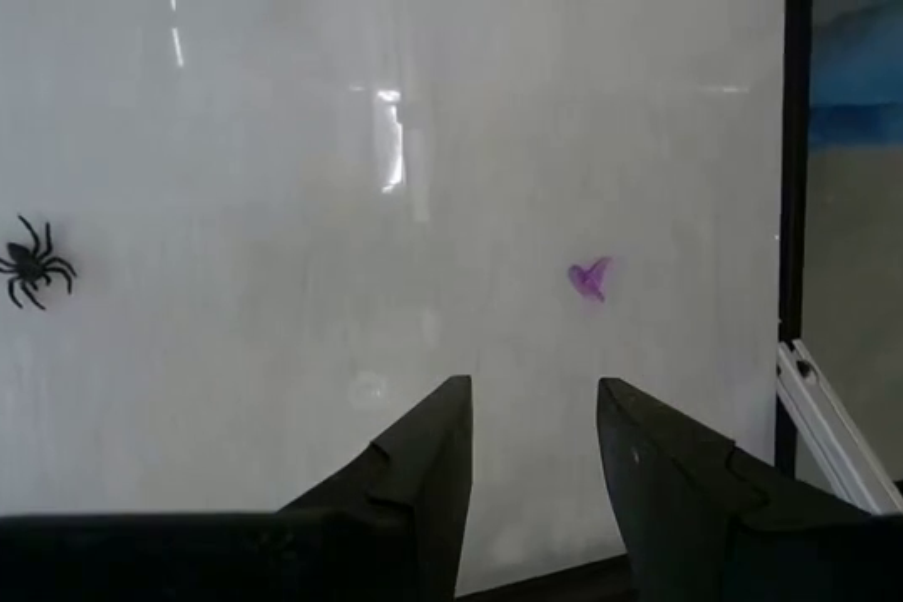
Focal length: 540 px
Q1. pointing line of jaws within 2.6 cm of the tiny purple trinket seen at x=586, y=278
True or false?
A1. false

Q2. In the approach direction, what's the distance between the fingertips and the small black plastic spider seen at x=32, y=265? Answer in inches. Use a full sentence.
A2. The gripper's remaining advance to be level with the small black plastic spider seen at x=32, y=265 is 3.9 in.

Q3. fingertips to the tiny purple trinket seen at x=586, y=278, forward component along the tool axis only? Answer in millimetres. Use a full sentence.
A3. Looking down the gripper's axis, the fingertips are behind the tiny purple trinket seen at x=586, y=278 by 161 mm.

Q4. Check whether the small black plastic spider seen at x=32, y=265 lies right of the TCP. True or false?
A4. false

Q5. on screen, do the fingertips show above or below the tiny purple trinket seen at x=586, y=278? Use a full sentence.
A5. In the image, the fingertips are below the tiny purple trinket seen at x=586, y=278.

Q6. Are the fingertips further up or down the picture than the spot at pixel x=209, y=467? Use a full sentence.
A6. The fingertips are further up in the picture.

